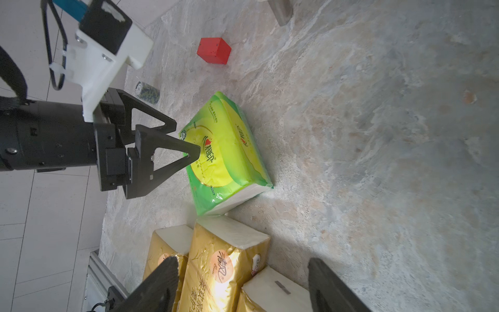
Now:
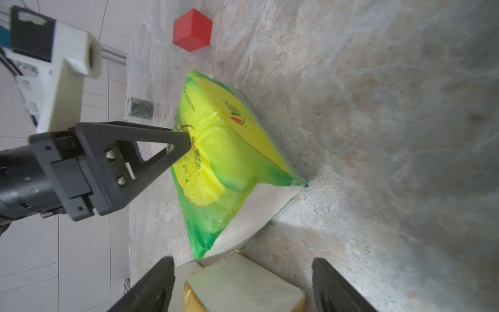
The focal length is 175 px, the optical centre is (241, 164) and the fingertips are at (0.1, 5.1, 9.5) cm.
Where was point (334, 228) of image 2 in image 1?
[292, 199]
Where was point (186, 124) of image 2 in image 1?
[205, 126]
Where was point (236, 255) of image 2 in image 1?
[226, 216]
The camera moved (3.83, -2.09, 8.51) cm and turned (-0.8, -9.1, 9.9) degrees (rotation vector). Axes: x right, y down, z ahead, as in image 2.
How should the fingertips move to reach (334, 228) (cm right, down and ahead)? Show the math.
Same point in image 1: (292, 199)
Lens distortion: small
With the camera's turn undone = (292, 199) rotated by (0.8, 9.1, -9.9) degrees = (329, 186)
Disparity in y = 186 - 228 = -42 px
Pixels from centre = 186 - 164 = 22 px
Depth = (focal length * move down - pixels from centre * move ahead) / disparity = (175 * (-2.09) - 22 * 8.51) / (-42) = (-365.75 - 187.22) / (-42) = -552.97 / (-42) = 13.2 cm
Right of the camera ~ 7.0 cm
Down from the camera ~ 4.5 cm
Offset = (right, down, depth) - fingertips = (7.0, 4.5, 13.2) - (0.1, 5.1, 9.5) = (6.9, -0.6, 3.7) cm
Between the fingers? no
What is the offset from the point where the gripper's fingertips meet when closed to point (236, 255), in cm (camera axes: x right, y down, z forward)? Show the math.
Same point in image 1: (226, 216)
Lens distortion: small
With the camera's turn undone = (226, 216) rotated by (0.8, 9.1, -9.9) degrees = (263, 213)
Disparity in y = 213 - 255 = -42 px
Pixels from centre = 213 - 164 = 49 px
Depth = (focal length * move down - pixels from centre * move ahead) / disparity = (175 * (-2.09) - 49 * 8.51) / (-42) = (-365.75 - 416.99) / (-42) = -782.74 / (-42) = 18.6 cm
Right of the camera ~ -0.5 cm
Down from the camera ~ 9.0 cm
Offset = (right, down, depth) - fingertips = (-0.5, 9.0, 18.6) - (0.1, 5.1, 9.5) = (-0.6, 3.9, 9.1) cm
Between the fingers? no
